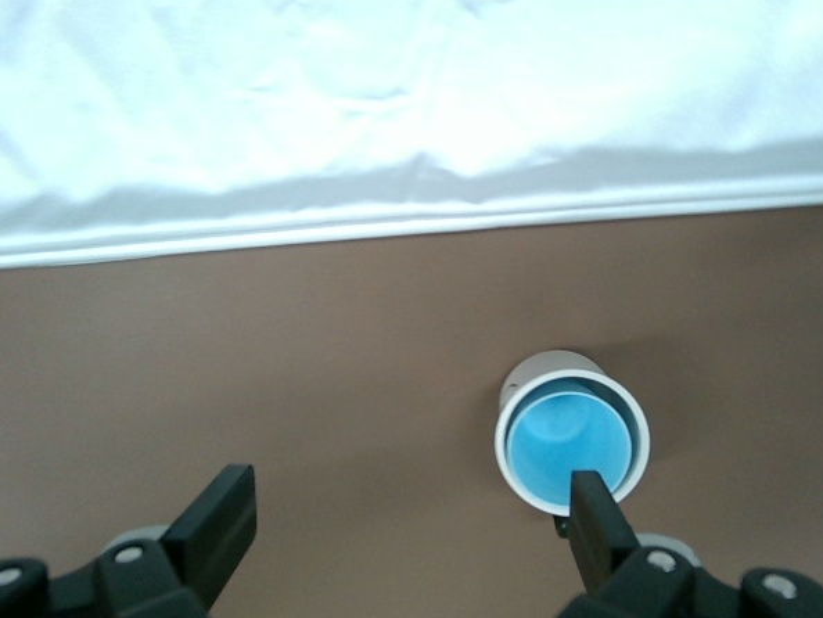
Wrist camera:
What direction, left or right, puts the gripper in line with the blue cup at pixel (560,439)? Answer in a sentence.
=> The blue cup at pixel (560,439) lies to the gripper's right.
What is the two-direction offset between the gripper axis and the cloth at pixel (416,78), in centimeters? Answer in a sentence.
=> The sideways and vertical offset from the gripper's axis to the cloth at pixel (416,78) is 1 cm to the left and 20 cm up.
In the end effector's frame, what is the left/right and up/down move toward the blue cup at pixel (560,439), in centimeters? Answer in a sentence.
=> To line the gripper up with the blue cup at pixel (560,439) in its own frame, it should move 8 cm to the right and 5 cm down.
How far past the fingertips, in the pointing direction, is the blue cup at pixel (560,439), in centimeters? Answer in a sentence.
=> Projected onto the approach axis, the distance from the fingertips to the blue cup at pixel (560,439) comes to 18 cm.
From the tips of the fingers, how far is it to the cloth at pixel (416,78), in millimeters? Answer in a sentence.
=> Right now, the cloth at pixel (416,78) is 323 mm from the gripper tips.
